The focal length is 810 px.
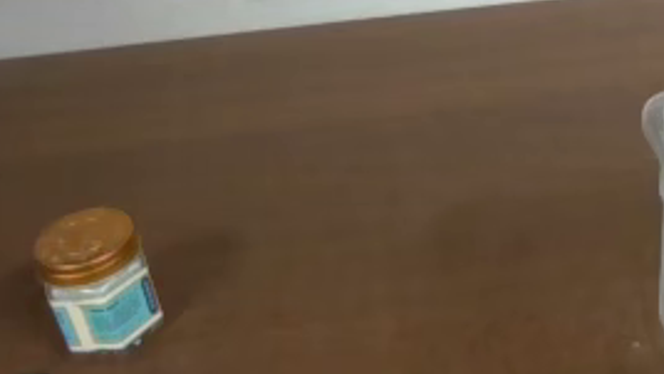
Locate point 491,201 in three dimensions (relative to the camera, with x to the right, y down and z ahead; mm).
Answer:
(83, 8, 408)

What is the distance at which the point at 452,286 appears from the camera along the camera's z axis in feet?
1.19

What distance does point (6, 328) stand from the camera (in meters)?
0.39

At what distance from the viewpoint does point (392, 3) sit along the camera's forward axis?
62.4cm

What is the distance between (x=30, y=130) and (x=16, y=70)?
105 millimetres

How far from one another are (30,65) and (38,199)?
0.644 feet

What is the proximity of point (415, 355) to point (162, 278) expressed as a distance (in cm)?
13.3

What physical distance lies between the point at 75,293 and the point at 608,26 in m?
0.40

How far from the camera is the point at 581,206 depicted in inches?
15.47

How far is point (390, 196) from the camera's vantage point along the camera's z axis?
426 mm

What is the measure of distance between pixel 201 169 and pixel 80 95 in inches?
5.92

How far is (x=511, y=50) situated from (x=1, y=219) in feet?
1.08

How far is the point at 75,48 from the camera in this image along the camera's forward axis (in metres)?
0.65

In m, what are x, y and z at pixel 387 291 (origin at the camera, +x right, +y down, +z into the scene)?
(0.026, 0.046, 0.367)

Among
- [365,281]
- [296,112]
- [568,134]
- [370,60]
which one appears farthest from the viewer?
[370,60]

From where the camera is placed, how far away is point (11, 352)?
375 mm

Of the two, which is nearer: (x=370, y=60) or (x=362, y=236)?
(x=362, y=236)

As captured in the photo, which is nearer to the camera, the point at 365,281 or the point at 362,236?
the point at 365,281

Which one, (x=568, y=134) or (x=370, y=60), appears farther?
(x=370, y=60)

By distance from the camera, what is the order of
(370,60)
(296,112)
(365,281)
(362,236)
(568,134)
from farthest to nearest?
(370,60), (296,112), (568,134), (362,236), (365,281)

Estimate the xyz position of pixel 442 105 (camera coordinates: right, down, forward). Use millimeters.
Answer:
(70, -51, 499)

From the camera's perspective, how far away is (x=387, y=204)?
0.42m

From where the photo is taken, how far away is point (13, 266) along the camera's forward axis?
1.397 ft
